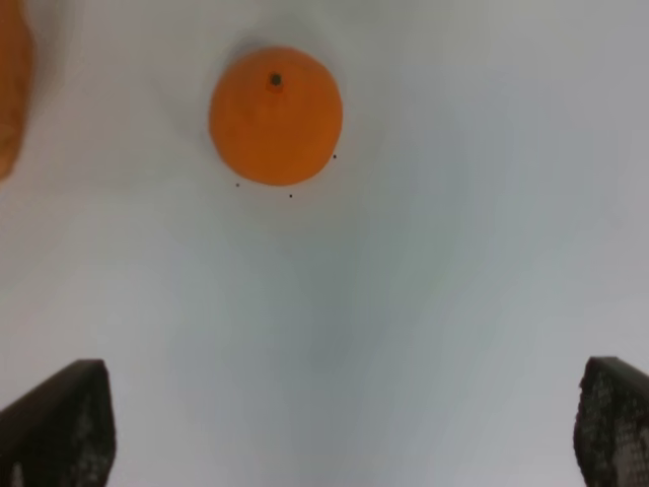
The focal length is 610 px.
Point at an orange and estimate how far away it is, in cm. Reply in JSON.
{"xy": [276, 114], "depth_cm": 33.2}
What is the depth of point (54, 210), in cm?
40.7
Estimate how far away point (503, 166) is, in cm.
39.6
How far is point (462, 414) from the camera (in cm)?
37.3
